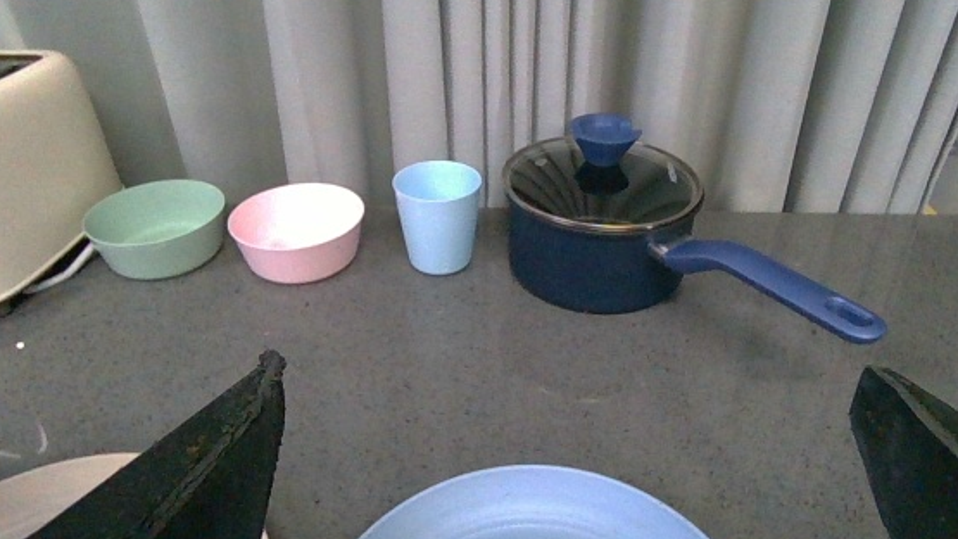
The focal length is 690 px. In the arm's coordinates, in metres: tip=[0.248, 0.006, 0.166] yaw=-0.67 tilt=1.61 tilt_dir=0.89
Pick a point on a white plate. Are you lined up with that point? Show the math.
White plate: pixel (0, 515)
Spot straight below the gripper: below the image
Error right in the image ~ -0.288 m
Error up in the image ~ 0.177 m
Image right, in the arm's axes = (cos(yaw), sin(yaw)) = (cos(-0.67), sin(-0.67)) = (0.784, -0.621)
Image up, in the arm's axes = (-sin(yaw), cos(yaw)) = (0.621, 0.784)
Move = error right * image right + error up * image up = -0.288 * (0.784, -0.621) + 0.177 * (0.621, 0.784) = (-0.116, 0.318) m
Goal = tip + move = (0.248, 0.006) + (-0.116, 0.318) = (0.132, 0.324) m
Length of the move = sqrt((-0.116)**2 + 0.318**2) = 0.338 m
Lined up (within 0.02 m)? 0.338 >= 0.02, so no
